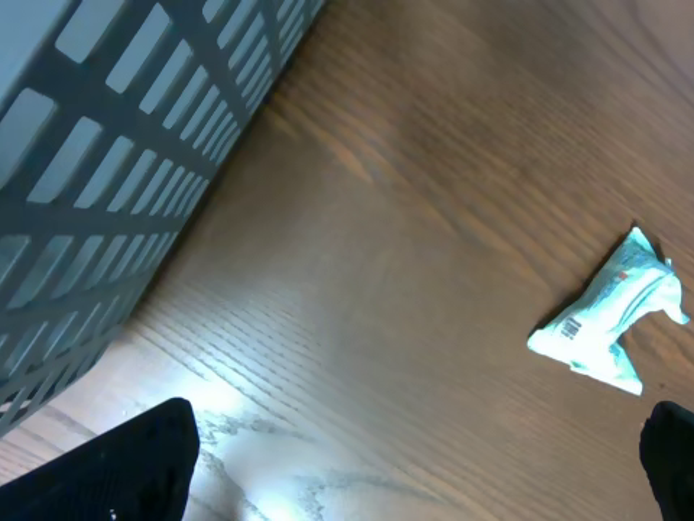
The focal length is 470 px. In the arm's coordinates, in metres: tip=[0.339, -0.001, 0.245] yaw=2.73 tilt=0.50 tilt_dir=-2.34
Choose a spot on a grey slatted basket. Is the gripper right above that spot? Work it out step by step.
Grey slatted basket: pixel (84, 172)
Where the gripper would land: (350, 309)
Gap right in the image ≈ -0.092 m
Gap up in the image ≈ 0.060 m
Image right, in the arm's axes = (cos(yaw), sin(yaw)) = (cos(2.73), sin(2.73)) = (-0.916, 0.400)
Image up, in the arm's axes = (-sin(yaw), cos(yaw)) = (-0.400, -0.916)
Move = gap right × image right + gap up × image up = -0.092 × (-0.916, 0.400) + 0.060 × (-0.400, -0.916) = (0.060, -0.092) m
New position = tip + move = (0.339, -0.001) + (0.060, -0.092) = (0.399, -0.093) m
Distance to move = √(0.060² + (-0.092)²) = 0.110 m
Lined up (within 0.02 m)? 0.110 ≥ 0.02, so no
